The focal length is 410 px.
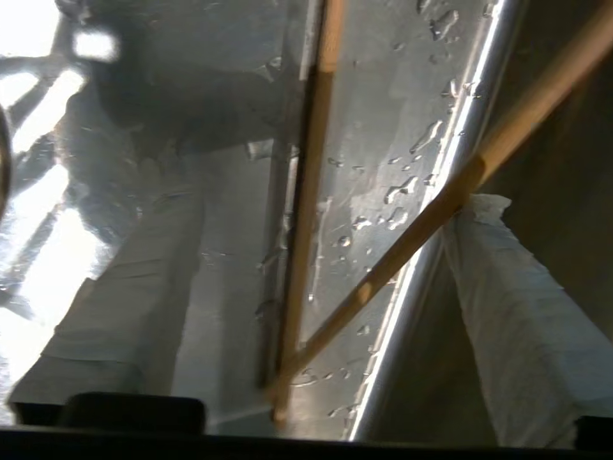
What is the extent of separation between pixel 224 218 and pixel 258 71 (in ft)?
0.192

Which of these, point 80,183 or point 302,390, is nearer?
point 80,183

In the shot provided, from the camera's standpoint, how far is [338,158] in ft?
0.562

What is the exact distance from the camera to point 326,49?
0.516 feet

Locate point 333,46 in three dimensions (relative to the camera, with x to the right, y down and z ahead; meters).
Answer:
(0.010, -0.070, 0.158)

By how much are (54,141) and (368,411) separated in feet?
0.736

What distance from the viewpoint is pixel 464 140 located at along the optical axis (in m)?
0.193

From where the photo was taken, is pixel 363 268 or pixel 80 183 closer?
pixel 80 183

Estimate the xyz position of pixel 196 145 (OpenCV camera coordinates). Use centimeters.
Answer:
(-4.2, -3.2, 15.3)

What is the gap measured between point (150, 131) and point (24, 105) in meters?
0.040

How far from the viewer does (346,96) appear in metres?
0.163

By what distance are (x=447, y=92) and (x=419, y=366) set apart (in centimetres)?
14.8

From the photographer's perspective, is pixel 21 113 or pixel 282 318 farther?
pixel 282 318

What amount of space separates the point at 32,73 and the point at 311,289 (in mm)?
140

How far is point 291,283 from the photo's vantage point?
19.3 centimetres

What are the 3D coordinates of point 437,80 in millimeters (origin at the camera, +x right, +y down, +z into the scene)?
(56, -64, 179)

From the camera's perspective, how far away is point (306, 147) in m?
0.166

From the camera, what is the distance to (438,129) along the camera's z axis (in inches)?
7.26

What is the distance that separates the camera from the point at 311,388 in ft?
0.758

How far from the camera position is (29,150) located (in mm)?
133

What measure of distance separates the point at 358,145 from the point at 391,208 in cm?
3.7
